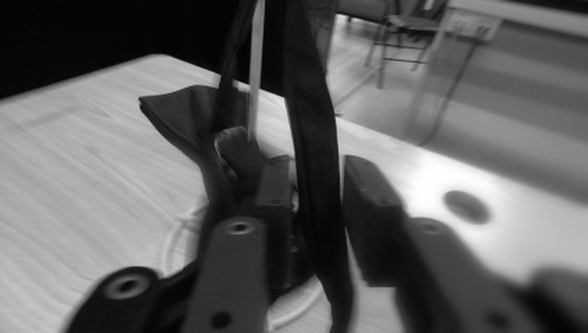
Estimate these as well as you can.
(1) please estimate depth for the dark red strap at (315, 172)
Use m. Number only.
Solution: 0.098
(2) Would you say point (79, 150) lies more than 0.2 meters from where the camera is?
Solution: Yep.
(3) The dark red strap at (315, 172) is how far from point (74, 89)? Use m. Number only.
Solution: 0.473
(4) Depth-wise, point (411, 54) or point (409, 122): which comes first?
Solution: point (409, 122)
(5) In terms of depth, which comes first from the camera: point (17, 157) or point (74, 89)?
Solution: point (17, 157)
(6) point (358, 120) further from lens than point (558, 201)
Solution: Yep.
